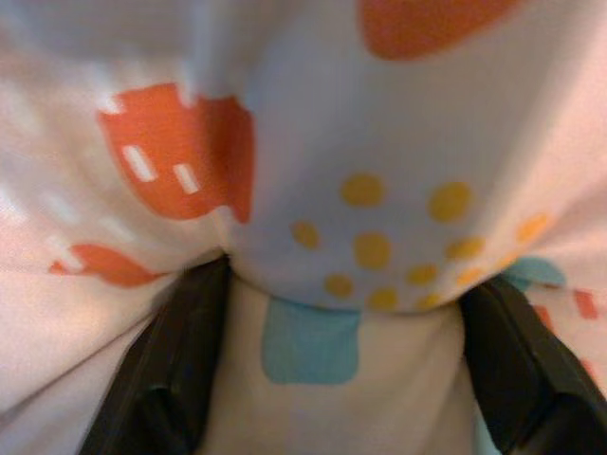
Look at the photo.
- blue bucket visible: No
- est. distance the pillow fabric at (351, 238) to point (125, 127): 0.046 metres
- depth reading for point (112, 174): 0.071 metres
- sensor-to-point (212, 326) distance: 0.086 metres
